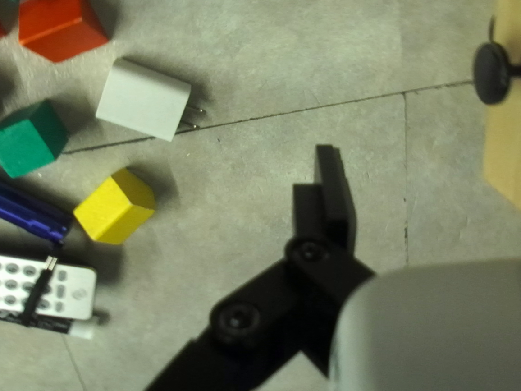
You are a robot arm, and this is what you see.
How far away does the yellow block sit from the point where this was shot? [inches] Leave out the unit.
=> 13.0
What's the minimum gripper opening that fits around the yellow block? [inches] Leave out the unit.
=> 2.0
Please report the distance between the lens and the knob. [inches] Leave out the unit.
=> 8.8
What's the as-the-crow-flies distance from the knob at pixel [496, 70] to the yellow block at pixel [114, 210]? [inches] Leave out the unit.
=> 9.8
